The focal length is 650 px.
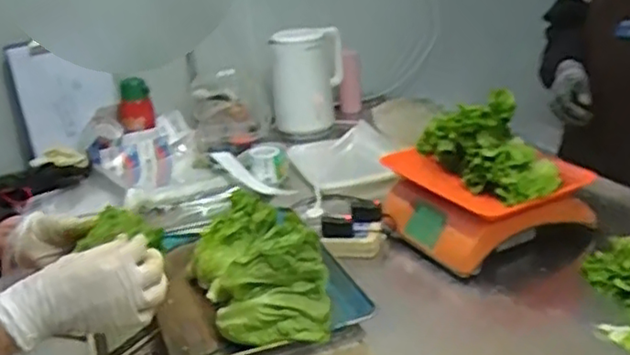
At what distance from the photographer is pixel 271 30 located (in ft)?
4.770

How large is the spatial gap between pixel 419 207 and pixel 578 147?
39.4cm

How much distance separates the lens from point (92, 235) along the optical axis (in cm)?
62.2

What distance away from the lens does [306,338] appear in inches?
27.30

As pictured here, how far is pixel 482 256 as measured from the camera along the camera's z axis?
3.122 ft

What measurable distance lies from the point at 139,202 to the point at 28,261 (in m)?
0.510

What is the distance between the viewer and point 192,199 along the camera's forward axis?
4.197ft

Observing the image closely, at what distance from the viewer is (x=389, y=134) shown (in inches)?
57.94

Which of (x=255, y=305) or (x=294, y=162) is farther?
(x=294, y=162)

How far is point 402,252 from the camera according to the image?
3.517ft

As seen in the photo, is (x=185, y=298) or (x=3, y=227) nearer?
(x=3, y=227)

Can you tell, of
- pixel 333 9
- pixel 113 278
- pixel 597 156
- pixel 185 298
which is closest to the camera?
pixel 113 278

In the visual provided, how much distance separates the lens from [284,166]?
133.1cm

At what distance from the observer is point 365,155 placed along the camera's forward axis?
145.4 centimetres

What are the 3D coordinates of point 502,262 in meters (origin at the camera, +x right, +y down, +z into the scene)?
(0.297, 0.134, 1.033)

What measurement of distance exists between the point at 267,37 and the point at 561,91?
2.094 ft

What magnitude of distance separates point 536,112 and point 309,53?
85.5cm

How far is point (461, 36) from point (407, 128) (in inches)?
18.42

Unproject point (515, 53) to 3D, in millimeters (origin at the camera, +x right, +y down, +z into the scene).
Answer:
(592, -367, 1928)

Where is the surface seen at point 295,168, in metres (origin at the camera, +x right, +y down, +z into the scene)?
(-0.041, -0.018, 1.359)

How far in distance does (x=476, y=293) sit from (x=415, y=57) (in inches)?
38.25

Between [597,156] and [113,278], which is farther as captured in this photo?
[597,156]

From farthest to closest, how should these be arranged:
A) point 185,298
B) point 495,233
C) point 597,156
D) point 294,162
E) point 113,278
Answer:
point 294,162, point 597,156, point 495,233, point 185,298, point 113,278
